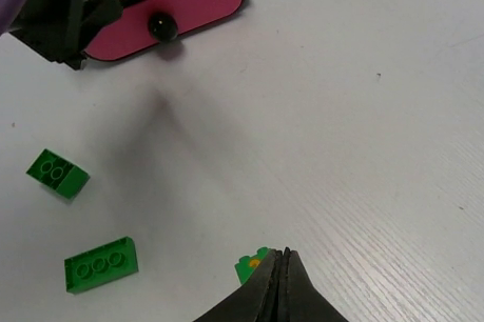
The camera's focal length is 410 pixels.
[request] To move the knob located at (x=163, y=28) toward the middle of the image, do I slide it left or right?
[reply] Right
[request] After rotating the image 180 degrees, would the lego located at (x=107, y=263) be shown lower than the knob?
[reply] No
